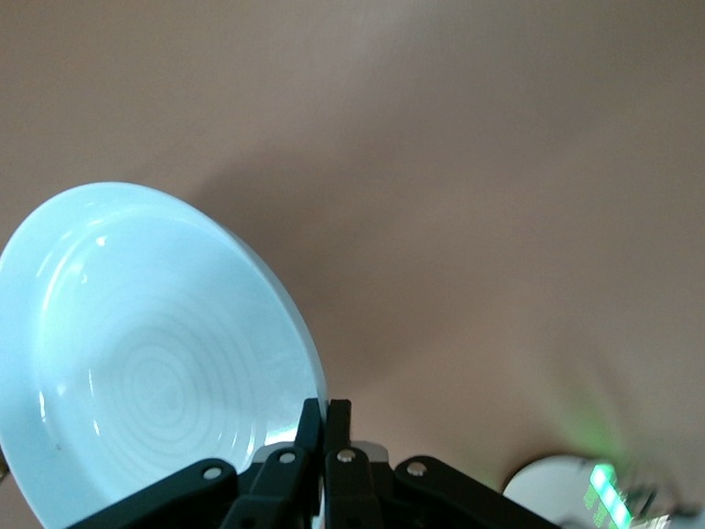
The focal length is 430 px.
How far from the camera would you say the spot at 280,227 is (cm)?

Looks like 46.7 centimetres.

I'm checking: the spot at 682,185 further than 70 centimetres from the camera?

no

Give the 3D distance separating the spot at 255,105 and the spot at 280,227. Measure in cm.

My estimate is 12.7 centimetres.

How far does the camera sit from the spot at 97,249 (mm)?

Depth: 181 millimetres.

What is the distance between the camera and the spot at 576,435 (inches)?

It's 23.7 inches away.

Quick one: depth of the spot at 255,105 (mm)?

It's about 416 millimetres away.

